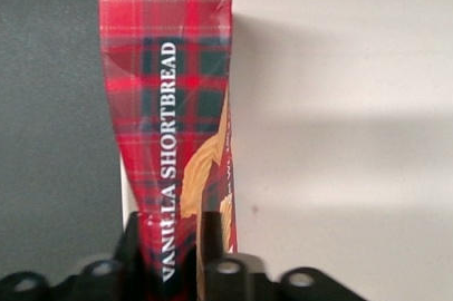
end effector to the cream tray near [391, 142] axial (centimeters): 7.0
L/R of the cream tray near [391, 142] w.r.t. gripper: right
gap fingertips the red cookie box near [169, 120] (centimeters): 5.5
